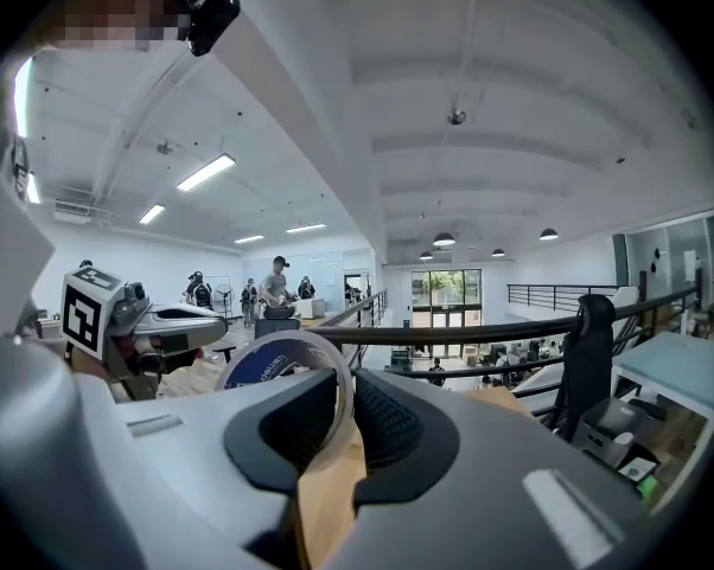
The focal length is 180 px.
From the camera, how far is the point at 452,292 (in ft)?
25.891

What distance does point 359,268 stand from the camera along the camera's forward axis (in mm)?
6001

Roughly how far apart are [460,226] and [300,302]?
6.989m

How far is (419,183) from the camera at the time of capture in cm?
421.5

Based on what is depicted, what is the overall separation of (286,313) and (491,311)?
362.00 inches

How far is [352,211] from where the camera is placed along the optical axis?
231.8 centimetres

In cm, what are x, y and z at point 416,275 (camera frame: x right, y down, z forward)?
(277.6, -44.1, 810.5)

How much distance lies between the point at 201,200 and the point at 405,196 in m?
6.031

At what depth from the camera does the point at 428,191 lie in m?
4.551

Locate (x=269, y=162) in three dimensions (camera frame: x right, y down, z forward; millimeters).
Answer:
(-1809, -2594, 3103)

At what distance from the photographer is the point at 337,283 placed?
19.803ft

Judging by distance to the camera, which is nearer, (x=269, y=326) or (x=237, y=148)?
(x=269, y=326)

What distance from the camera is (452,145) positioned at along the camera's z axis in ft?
9.148

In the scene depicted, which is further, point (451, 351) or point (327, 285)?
point (451, 351)

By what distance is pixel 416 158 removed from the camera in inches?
129.39

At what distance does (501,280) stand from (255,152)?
407.16 inches
